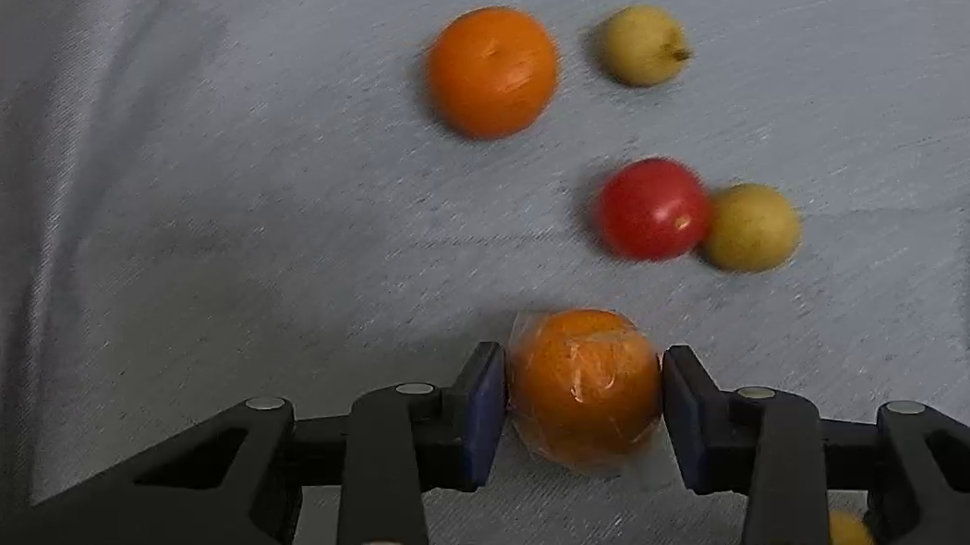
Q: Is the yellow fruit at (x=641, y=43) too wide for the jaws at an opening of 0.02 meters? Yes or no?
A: yes
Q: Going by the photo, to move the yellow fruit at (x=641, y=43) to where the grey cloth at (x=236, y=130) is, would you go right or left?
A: left
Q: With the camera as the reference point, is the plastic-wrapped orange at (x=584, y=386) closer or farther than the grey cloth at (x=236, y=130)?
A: closer
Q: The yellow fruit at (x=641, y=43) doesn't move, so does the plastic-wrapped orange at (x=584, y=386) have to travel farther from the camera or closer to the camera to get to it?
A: farther
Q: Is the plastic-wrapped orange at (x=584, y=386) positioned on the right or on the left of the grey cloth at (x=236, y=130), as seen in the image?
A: right
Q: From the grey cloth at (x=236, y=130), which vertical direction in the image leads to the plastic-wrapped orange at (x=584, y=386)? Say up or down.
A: down
